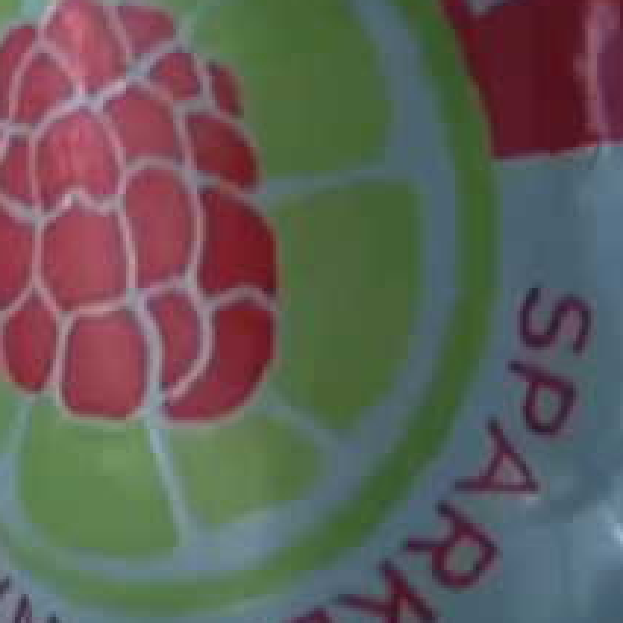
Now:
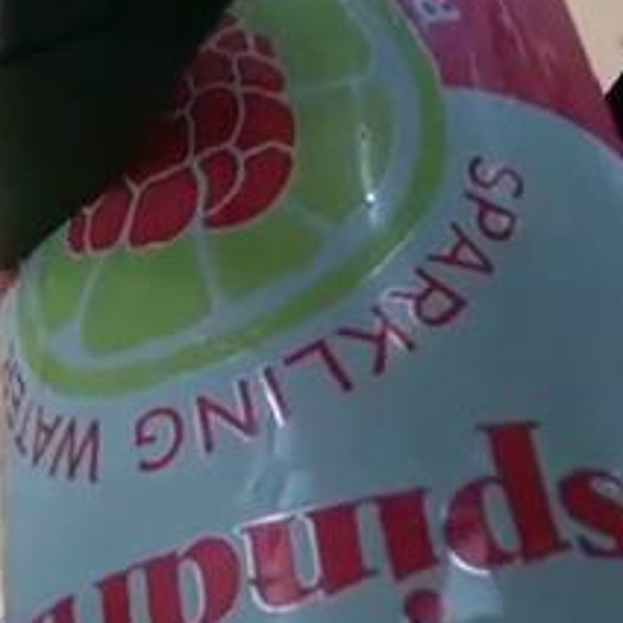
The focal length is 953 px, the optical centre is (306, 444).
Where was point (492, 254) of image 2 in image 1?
moved
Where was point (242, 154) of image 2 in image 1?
moved
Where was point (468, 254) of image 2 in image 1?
moved
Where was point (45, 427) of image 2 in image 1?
moved
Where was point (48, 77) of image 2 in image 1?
moved
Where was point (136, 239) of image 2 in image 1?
moved
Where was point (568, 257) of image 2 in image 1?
moved
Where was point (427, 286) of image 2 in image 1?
moved
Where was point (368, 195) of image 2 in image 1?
moved
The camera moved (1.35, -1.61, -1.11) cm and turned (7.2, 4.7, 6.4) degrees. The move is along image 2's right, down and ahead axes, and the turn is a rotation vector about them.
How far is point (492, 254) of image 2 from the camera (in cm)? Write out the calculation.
In image 1: it moved, so can't triangulate
Estimated depth ≈ 7.1 cm
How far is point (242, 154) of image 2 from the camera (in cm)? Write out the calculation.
In image 1: it moved, so can't triangulate
Estimated depth ≈ 7.5 cm
